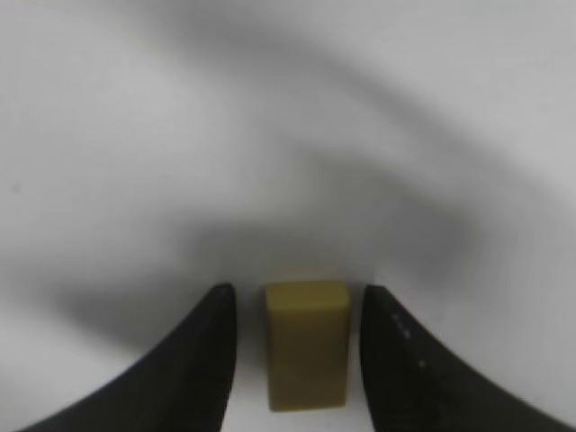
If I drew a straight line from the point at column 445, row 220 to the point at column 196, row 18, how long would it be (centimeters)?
8.0 cm

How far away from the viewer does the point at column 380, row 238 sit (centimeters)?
11.9 cm

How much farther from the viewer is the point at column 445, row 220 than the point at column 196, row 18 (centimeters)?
2.1 cm

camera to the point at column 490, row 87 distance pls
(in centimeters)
10.9 cm

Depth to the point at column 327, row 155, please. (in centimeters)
11.1 cm

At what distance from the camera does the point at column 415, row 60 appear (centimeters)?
10.6 cm

